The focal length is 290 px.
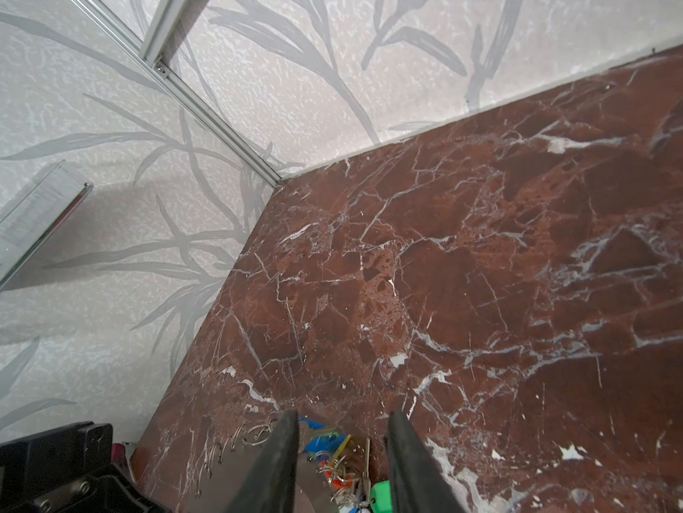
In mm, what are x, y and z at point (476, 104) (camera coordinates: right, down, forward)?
(222, -233, 478)

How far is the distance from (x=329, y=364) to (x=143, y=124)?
686 millimetres

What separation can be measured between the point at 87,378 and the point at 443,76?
889mm

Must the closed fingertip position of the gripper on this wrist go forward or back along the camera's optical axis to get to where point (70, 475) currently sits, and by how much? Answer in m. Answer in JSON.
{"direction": "forward", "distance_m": 0.091}

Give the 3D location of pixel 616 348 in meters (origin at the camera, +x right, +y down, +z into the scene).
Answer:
(0.208, 0.065, 0.219)

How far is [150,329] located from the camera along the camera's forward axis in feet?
2.269

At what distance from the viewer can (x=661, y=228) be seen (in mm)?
239

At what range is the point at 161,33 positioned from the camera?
573mm

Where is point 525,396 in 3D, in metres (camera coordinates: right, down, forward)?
(0.152, 0.109, 0.239)

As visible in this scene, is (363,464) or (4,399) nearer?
(363,464)

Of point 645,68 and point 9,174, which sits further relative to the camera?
point 9,174

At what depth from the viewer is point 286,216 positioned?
0.697 m

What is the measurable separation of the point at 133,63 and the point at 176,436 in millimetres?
762

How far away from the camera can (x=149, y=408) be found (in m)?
0.690

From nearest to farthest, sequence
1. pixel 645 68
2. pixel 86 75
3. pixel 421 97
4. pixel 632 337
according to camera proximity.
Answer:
pixel 632 337 → pixel 645 68 → pixel 421 97 → pixel 86 75

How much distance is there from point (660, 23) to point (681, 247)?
27.3cm

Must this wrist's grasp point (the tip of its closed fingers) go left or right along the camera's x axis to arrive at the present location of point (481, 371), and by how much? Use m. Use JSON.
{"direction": "right", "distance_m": 0.132}

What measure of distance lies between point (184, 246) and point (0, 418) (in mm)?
440

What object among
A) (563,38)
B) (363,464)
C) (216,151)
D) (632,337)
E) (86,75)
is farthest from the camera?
(216,151)

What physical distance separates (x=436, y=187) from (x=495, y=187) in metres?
0.086

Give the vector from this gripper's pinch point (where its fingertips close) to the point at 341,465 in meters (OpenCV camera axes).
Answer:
(0.002, 0.145, 0.194)

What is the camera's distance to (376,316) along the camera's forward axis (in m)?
0.377

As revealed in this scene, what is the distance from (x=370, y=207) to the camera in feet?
1.644

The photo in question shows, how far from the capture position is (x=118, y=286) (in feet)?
2.126

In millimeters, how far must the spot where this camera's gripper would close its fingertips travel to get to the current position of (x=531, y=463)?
212

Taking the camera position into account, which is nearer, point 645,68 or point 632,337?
point 632,337

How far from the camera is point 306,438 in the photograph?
33.9 centimetres
